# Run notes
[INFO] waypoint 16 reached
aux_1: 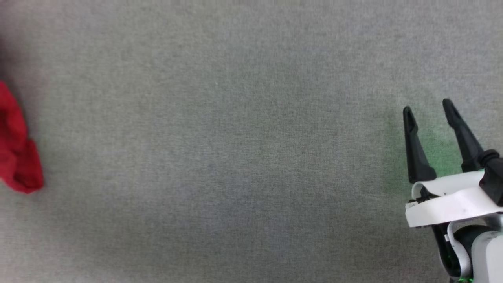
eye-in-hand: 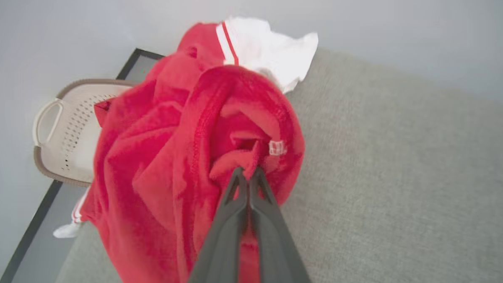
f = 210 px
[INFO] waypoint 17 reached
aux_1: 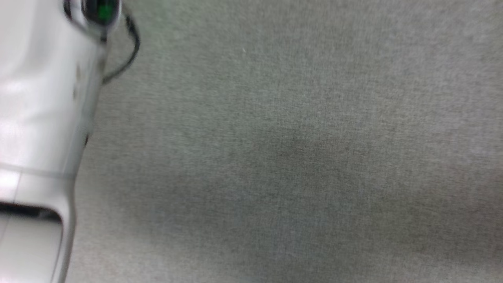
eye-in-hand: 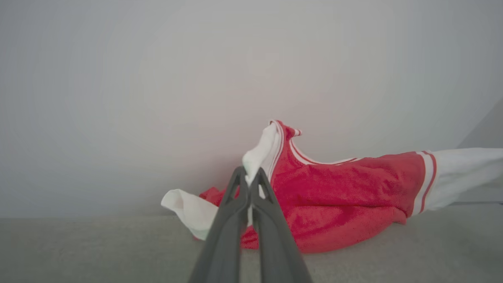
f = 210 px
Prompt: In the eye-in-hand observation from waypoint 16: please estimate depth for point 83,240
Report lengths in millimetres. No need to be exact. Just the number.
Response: 180

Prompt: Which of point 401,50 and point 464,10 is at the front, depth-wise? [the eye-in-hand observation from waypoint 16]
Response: point 464,10

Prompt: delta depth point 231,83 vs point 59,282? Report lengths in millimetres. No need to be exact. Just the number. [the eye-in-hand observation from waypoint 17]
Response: 91

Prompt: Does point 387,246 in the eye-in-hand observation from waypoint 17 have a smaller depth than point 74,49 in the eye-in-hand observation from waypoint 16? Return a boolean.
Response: true

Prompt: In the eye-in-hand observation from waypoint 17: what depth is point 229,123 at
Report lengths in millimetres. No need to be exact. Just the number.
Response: 276

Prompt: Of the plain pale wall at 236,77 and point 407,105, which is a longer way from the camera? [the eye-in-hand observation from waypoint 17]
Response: point 407,105

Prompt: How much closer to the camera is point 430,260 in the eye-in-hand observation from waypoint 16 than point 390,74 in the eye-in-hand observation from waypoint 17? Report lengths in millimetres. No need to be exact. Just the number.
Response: 112

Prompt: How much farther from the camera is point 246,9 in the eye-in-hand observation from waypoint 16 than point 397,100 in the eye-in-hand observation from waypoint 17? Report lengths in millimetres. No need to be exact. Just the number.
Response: 70

